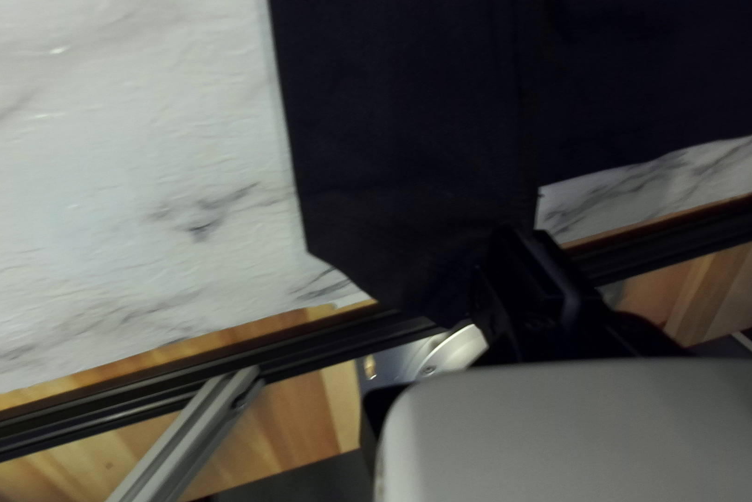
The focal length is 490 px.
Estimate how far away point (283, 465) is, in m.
0.38
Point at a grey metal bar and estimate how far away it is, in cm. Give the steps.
Pixel: (193, 437)
Opposite edges: (171, 424), (210, 457)
Apparent size = √((210 - 171)² + (457 - 424)²) = 51 px
True size ≈ 2.6 cm
Distance = focal length × true size / apparent size = 490 × 2.6 / 51 = 25.0 cm
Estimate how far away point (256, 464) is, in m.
0.37
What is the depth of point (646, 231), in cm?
30.5
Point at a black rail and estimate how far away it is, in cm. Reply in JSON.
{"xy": [305, 348], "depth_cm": 27.8}
